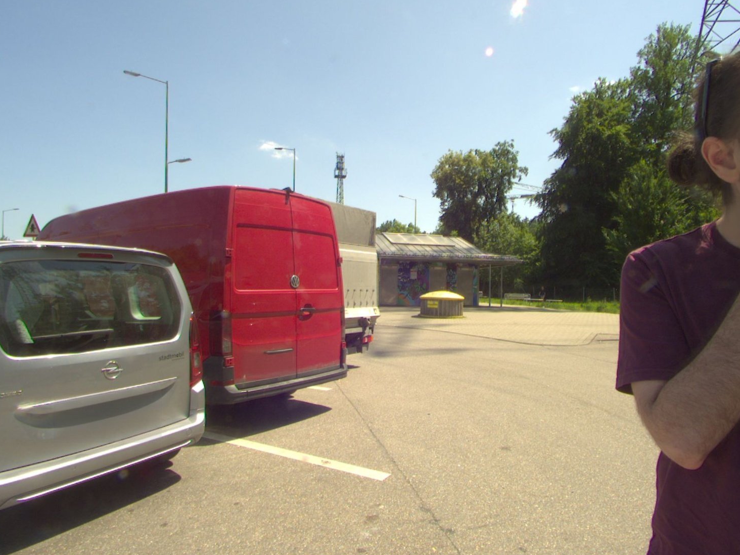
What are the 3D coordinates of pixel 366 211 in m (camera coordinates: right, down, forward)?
(-0.07, -1.20, 9.35)

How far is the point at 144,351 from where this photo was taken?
3.54m

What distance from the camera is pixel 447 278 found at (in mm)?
30025

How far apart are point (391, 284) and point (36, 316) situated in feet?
85.5

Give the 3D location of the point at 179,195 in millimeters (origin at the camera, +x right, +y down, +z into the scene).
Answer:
(-2087, -868, 5497)

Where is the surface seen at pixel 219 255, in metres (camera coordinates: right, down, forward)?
(-1.50, -0.21, 4.95)

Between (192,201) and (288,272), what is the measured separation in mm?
1245

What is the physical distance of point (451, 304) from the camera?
68.0 ft

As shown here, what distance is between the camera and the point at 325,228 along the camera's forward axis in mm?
6048

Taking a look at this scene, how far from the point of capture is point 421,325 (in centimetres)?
1858

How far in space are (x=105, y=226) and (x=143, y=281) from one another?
3.29m

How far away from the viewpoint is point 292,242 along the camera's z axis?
5.56 meters

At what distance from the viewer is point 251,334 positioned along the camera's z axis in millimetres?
5064

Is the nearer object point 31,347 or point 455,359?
point 31,347

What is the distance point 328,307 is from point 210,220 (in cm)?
169

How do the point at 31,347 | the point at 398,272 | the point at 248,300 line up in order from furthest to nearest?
the point at 398,272 > the point at 248,300 > the point at 31,347

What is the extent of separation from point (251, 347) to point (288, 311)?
60 centimetres

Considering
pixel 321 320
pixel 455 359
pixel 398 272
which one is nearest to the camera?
pixel 321 320

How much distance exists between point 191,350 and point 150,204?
2.72 metres

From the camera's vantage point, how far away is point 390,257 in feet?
89.5

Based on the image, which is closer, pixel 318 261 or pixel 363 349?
pixel 318 261

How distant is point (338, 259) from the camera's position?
621 cm

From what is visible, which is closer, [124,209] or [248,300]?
[248,300]
